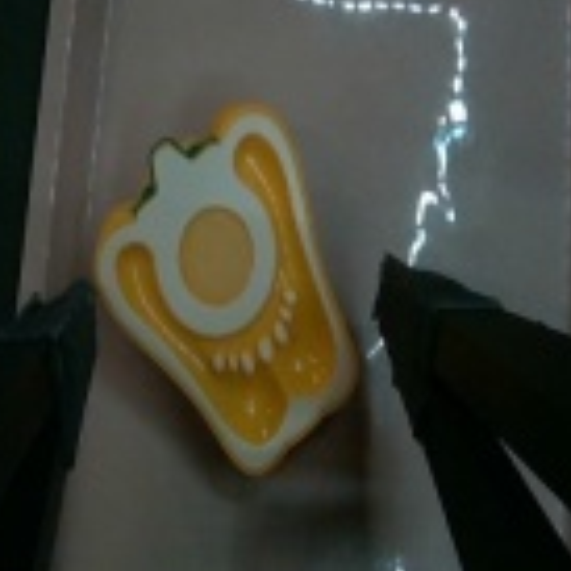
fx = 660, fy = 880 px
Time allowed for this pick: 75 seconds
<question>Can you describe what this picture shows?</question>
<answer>A yellow and white toy shaped like a halved bell pepper lies on a shiny greyish surface between two dark gripper fingers.</answer>
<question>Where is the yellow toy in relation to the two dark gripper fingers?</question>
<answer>Between them</answer>
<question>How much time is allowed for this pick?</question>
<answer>The time allowed for this pick is 75 seconds.</answer>
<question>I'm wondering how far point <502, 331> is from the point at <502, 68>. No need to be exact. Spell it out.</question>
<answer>Four inches</answer>
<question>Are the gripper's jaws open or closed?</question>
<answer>Open</answer>
